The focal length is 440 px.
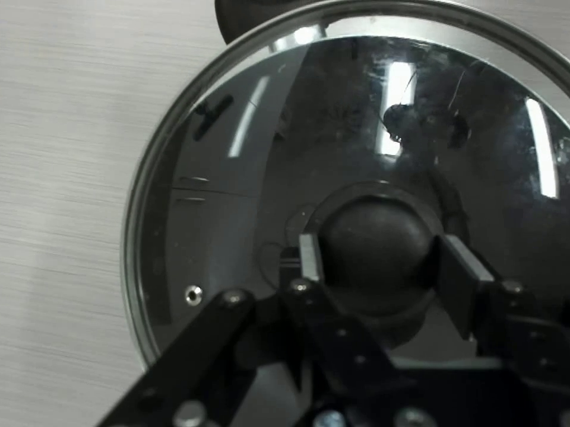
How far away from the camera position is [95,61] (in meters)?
0.39

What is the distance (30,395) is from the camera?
0.35 m

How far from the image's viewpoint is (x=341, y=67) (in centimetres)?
22.5

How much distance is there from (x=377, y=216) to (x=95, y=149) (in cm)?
28.3

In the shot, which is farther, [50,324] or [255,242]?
[50,324]

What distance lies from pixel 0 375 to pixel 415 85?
1.241 ft

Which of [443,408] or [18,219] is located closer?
[443,408]

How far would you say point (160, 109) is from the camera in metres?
0.37

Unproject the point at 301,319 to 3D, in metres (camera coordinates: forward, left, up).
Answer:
(0.108, -0.004, -0.026)

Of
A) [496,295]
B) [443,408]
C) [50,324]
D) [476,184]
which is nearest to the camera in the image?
[443,408]

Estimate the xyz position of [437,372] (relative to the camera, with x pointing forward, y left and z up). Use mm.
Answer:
(95, -34, -35)

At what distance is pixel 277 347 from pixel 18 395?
330 millimetres

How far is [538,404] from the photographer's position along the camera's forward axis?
0.246 ft

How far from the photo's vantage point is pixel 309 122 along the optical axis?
0.22 m

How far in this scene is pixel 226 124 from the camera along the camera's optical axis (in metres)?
0.23

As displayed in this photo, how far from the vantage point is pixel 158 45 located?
1.240 feet

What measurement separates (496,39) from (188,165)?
0.17m
